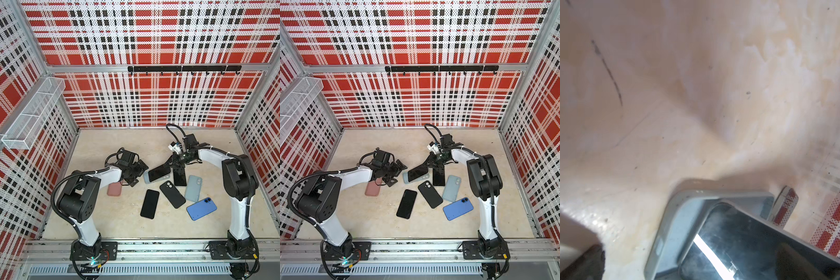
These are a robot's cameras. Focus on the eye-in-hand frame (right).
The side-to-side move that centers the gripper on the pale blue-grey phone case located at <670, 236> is 0.4 inches left.
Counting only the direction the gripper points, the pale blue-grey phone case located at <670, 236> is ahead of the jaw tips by 0.9 inches.
